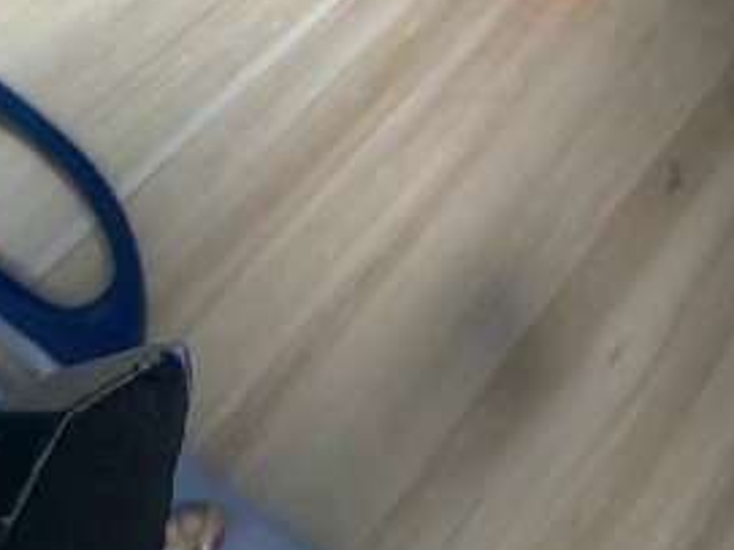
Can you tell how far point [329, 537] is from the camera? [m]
0.181 m

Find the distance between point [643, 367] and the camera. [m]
0.200 m

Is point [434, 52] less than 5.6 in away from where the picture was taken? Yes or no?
no

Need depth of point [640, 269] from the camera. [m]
0.211 m

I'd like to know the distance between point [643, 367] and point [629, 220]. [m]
0.033 m

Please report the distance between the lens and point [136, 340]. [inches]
7.6 in

